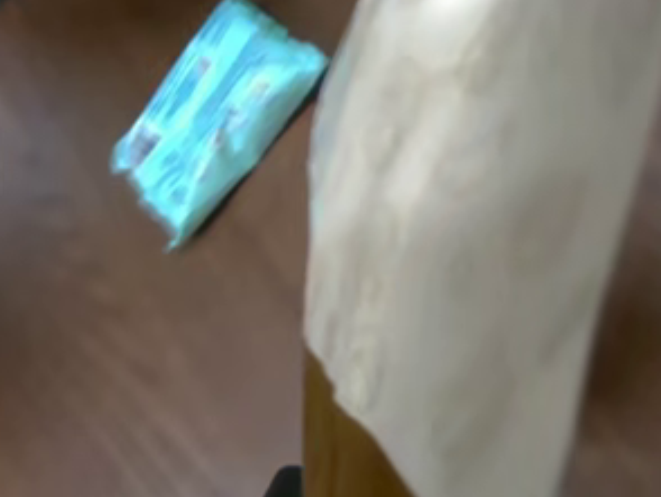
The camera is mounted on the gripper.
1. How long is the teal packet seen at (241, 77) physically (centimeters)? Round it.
12 centimeters.
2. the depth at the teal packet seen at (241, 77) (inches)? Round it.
14 inches.
